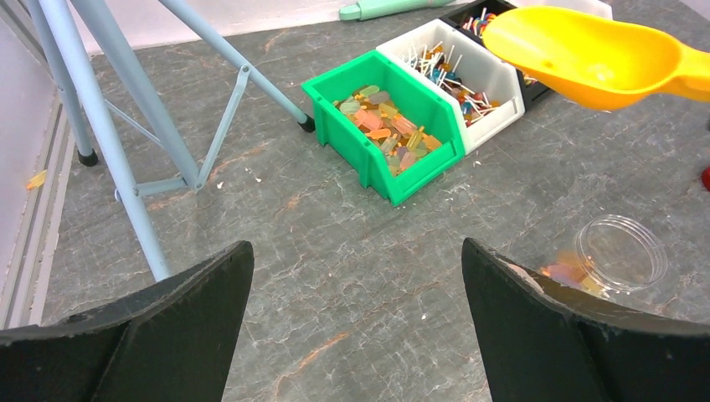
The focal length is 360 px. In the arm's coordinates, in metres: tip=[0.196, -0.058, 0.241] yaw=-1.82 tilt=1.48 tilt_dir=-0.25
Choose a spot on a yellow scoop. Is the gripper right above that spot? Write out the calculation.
Yellow scoop: pixel (609, 62)
Where the gripper would land: (356, 360)
Gap right in the picture ≈ 0.177 m
Gap up in the picture ≈ 0.152 m
Picture right, in the arm's axes = (cos(yaw), sin(yaw)) = (cos(-1.82), sin(-1.82)) = (-0.247, -0.969)
Picture up, in the arm's axes = (-sin(yaw), cos(yaw)) = (0.969, -0.247)
Move = gap right × picture right + gap up × picture up = 0.177 × (-0.247, -0.969) + 0.152 × (0.969, -0.247) = (0.104, -0.209) m
Goal = tip + move = (0.196, -0.058) + (0.104, -0.209) = (0.300, -0.267) m
Distance to move = √(0.104² + (-0.209)²) = 0.233 m
Lined up (within 0.02 m)? 0.233 ≥ 0.02, so no
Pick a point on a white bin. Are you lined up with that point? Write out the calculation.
White bin: pixel (486, 74)
Where the gripper would land: (356, 360)
Gap right in the picture ≈ 0.178 m
Gap up in the picture ≈ 0.355 m
Picture right, in the arm's axes = (cos(yaw), sin(yaw)) = (cos(-1.82), sin(-1.82)) = (-0.247, -0.969)
Picture up, in the arm's axes = (-sin(yaw), cos(yaw)) = (0.969, -0.247)
Move = gap right × picture right + gap up × picture up = 0.178 × (-0.247, -0.969) + 0.355 × (0.969, -0.247) = (0.300, -0.260) m
Goal = tip + move = (0.196, -0.058) + (0.300, -0.260) = (0.496, -0.318) m
Distance to move = √(0.300² + (-0.260)²) = 0.397 m
Lined up (within 0.02 m)? 0.397 ≥ 0.02, so no
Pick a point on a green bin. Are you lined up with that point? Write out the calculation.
Green bin: pixel (371, 70)
Where the gripper would land: (356, 360)
Gap right in the picture ≈ 0.018 m
Gap up in the picture ≈ 0.349 m
Picture right, in the arm's axes = (cos(yaw), sin(yaw)) = (cos(-1.82), sin(-1.82)) = (-0.247, -0.969)
Picture up, in the arm's axes = (-sin(yaw), cos(yaw)) = (0.969, -0.247)
Move = gap right × picture right + gap up × picture up = 0.018 × (-0.247, -0.969) + 0.349 × (0.969, -0.247) = (0.334, -0.104) m
Goal = tip + move = (0.196, -0.058) + (0.334, -0.104) = (0.530, -0.162) m
Distance to move = √(0.334² + (-0.104)²) = 0.350 m
Lined up (within 0.02 m)? 0.350 ≥ 0.02, so no
